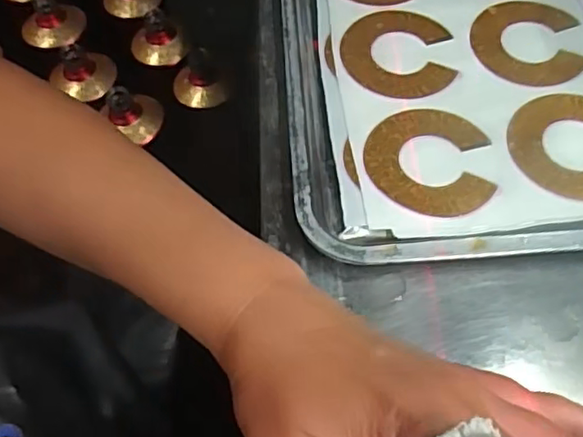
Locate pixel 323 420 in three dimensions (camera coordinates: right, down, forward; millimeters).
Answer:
(11, 65, 202)

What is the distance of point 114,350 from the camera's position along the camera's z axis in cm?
45.6

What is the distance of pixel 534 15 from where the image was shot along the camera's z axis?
0.45 metres

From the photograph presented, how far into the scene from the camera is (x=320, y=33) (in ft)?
1.44

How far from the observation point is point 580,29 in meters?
0.44

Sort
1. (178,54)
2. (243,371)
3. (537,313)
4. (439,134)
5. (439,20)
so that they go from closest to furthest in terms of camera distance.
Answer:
(243,371)
(537,313)
(439,134)
(439,20)
(178,54)

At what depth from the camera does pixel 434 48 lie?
436 millimetres

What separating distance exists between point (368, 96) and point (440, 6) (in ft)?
0.34

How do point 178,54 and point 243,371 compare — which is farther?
point 178,54

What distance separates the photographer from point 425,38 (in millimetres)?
442

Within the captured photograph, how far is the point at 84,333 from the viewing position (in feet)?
1.50

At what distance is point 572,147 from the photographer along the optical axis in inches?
15.14

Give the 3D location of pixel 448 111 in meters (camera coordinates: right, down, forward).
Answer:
(0.107, -0.072, 0.407)

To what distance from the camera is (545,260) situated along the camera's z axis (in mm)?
348

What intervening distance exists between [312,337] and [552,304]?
177 mm

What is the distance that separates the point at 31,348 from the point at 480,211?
0.32 meters

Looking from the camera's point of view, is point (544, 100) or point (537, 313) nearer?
point (537, 313)

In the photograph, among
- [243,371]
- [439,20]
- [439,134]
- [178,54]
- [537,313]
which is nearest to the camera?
[243,371]

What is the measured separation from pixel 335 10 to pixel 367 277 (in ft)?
0.71

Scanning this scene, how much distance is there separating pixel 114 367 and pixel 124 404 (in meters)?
0.03

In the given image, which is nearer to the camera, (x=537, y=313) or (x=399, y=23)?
(x=537, y=313)

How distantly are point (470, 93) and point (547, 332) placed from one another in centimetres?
16.7

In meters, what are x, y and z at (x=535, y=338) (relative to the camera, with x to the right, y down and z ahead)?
(0.133, 0.065, 0.331)
